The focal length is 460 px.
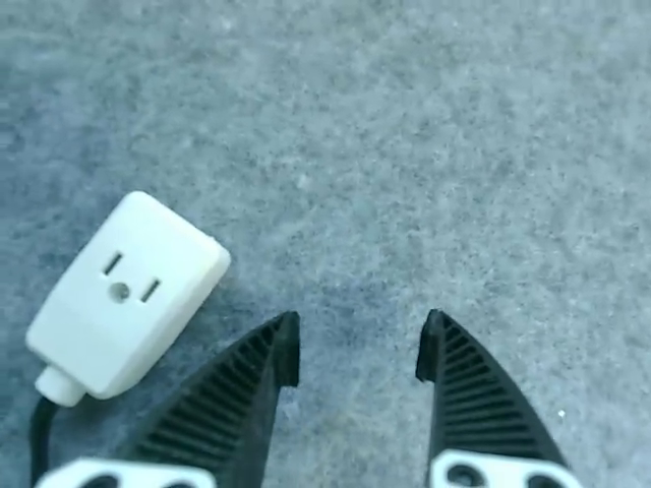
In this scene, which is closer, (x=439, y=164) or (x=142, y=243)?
(x=142, y=243)

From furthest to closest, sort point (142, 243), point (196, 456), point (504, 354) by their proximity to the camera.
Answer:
point (504, 354) → point (142, 243) → point (196, 456)

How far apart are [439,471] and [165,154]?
0.12 meters

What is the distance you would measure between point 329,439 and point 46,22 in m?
0.16

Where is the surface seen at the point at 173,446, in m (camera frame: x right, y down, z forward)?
(-0.029, 0.036, 0.081)

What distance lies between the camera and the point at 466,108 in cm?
15.5

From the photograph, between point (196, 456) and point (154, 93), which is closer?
point (196, 456)

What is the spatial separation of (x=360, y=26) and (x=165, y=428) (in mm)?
136

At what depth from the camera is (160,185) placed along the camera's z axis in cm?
14.0

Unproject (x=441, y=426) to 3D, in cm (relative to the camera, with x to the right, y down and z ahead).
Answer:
(2.0, 3.4, 8.7)

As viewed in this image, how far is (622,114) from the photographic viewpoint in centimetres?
16.0

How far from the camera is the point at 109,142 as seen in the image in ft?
0.46

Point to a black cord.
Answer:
[38,436]

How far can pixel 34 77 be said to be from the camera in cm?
14.2

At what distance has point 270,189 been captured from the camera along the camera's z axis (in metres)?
0.14

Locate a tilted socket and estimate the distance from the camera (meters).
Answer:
[122,295], 0.121 meters

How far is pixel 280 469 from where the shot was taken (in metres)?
0.13

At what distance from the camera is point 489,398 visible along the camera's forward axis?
9.2 cm

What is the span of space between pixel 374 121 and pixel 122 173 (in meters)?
0.08
